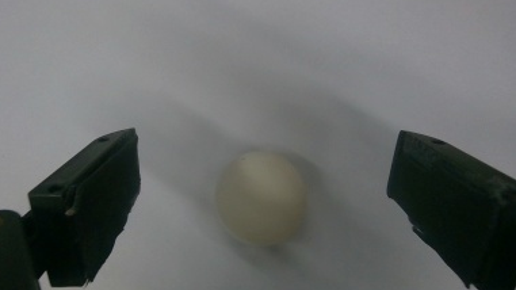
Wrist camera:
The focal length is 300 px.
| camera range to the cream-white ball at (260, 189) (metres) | 0.149 |
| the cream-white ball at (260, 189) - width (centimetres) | 4.5 |
